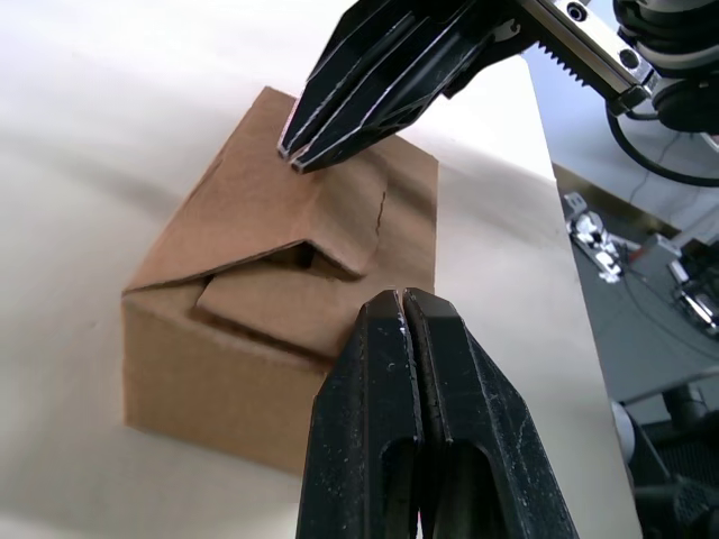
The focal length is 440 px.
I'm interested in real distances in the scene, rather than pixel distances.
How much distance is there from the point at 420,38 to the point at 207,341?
0.091m

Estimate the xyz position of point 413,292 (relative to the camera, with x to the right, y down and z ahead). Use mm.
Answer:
(11, 5, 93)

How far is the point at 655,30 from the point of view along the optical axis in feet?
0.696

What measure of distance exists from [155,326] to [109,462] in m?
0.049

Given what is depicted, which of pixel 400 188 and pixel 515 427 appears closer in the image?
pixel 515 427

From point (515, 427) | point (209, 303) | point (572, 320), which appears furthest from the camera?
point (572, 320)

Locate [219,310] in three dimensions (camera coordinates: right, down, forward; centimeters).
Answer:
(-2.7, 0.8, 8.6)

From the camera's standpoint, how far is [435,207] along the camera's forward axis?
141mm

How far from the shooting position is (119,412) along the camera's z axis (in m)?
0.117

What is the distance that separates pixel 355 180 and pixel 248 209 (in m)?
0.032

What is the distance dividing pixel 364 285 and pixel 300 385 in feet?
0.089

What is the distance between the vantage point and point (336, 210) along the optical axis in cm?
11.2

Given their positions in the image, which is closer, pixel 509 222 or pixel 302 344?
pixel 302 344

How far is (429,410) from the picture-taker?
0.202 feet

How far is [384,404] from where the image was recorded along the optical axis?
0.061m

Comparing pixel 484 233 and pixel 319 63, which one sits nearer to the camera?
pixel 319 63

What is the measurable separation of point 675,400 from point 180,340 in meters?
0.592

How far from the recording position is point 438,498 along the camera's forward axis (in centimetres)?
6.1

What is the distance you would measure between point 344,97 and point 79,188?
113 mm

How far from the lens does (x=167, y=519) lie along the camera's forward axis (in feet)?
0.346

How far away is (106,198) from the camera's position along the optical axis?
0.535 feet

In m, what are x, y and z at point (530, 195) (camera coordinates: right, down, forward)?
(0.119, -0.050, 0.307)

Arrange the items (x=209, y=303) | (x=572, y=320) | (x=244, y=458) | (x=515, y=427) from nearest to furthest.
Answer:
1. (x=515, y=427)
2. (x=209, y=303)
3. (x=244, y=458)
4. (x=572, y=320)
